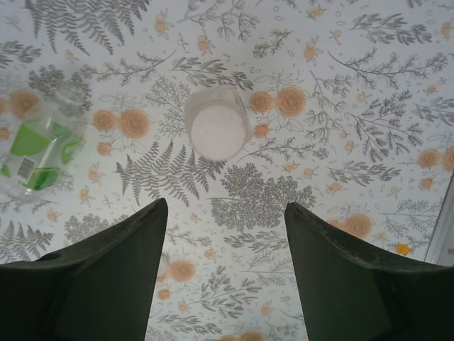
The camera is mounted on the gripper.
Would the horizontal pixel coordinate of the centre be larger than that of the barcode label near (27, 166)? Yes
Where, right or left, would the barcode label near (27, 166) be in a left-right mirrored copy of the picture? Right
